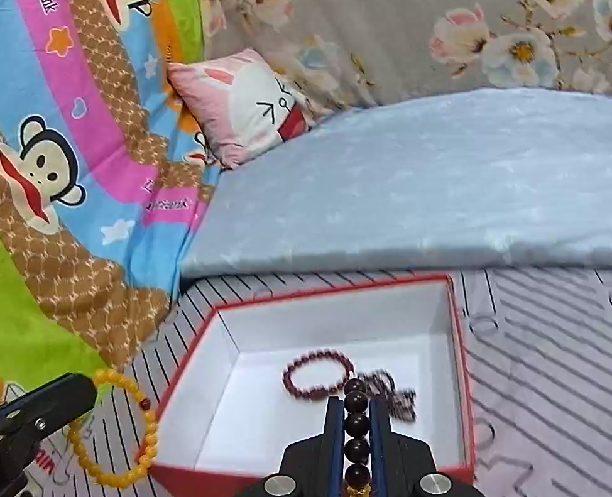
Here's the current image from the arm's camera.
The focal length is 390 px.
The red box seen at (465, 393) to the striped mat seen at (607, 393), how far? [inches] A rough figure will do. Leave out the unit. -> 5
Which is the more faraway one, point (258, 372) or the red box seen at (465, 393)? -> point (258, 372)
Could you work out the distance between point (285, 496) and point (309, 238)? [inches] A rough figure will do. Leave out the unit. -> 18
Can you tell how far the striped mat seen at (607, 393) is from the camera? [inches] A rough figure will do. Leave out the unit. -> 9
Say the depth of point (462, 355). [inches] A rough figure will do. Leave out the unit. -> 9
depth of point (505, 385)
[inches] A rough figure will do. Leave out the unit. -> 10
